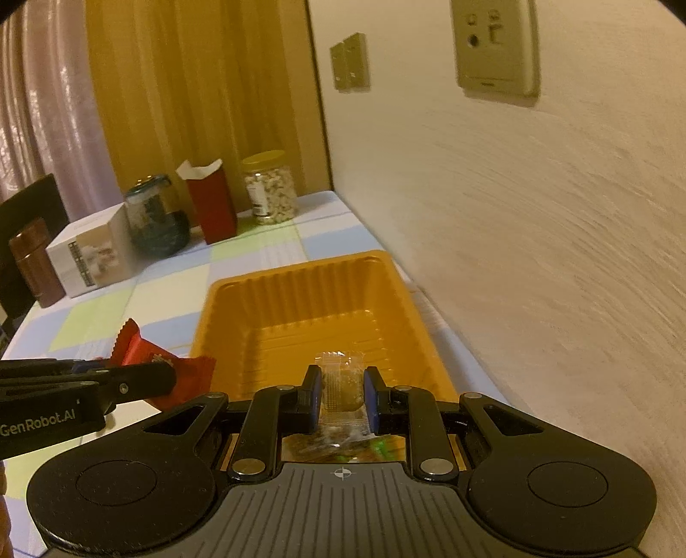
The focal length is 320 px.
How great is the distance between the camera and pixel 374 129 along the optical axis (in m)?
0.410

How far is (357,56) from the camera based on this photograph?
35.5 cm

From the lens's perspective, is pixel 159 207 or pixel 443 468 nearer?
pixel 443 468

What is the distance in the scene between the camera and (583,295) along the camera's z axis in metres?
0.156

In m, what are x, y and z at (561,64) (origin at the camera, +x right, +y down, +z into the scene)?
(0.122, -0.129, 0.110)

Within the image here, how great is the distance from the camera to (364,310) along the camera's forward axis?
384 millimetres

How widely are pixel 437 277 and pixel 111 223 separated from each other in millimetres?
593

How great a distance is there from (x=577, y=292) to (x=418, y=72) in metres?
0.244

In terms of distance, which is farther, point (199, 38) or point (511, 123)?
point (199, 38)

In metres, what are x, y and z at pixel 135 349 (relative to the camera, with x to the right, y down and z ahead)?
(-0.115, 0.029, 0.151)

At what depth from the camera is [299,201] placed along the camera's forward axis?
2.332 ft

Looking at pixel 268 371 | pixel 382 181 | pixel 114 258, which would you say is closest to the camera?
pixel 268 371

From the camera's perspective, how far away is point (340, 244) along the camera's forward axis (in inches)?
20.90

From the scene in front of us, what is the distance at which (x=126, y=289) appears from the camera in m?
0.523

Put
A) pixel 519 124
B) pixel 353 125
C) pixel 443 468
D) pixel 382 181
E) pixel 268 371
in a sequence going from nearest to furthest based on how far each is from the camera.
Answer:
1. pixel 443 468
2. pixel 519 124
3. pixel 268 371
4. pixel 382 181
5. pixel 353 125

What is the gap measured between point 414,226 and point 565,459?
13.94 inches

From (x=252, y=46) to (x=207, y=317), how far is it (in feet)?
1.919

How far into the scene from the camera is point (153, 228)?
1.812 ft

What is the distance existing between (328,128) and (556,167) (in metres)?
0.603

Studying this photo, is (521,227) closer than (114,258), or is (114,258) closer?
(521,227)

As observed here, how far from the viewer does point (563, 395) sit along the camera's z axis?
187 millimetres

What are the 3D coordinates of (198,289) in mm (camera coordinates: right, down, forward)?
(-229, -12, 482)

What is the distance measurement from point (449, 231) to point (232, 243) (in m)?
0.431
